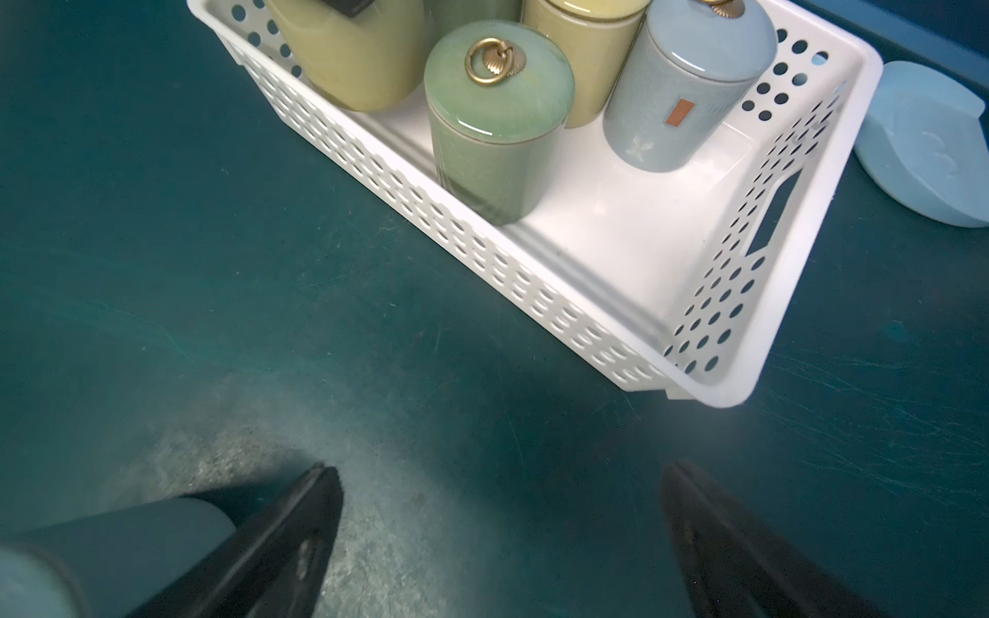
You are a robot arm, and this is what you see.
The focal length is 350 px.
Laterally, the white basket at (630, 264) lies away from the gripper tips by 10 cm right.
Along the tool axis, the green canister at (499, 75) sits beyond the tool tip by 14 cm.
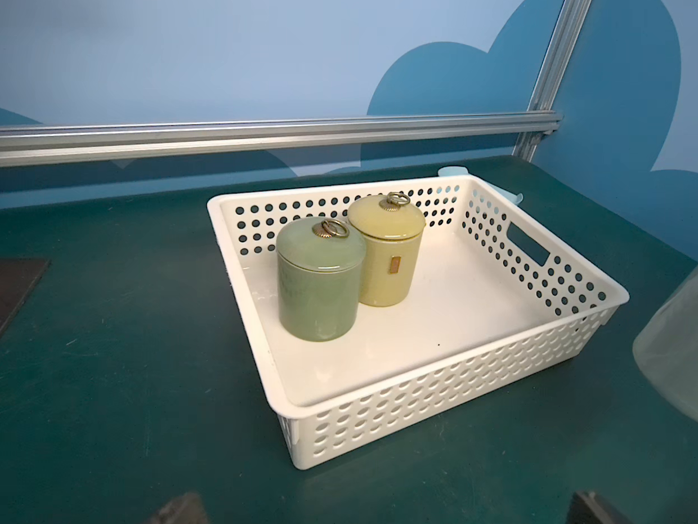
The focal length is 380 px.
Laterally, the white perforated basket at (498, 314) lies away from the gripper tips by 12 cm right.
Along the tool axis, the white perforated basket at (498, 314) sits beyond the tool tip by 30 cm.
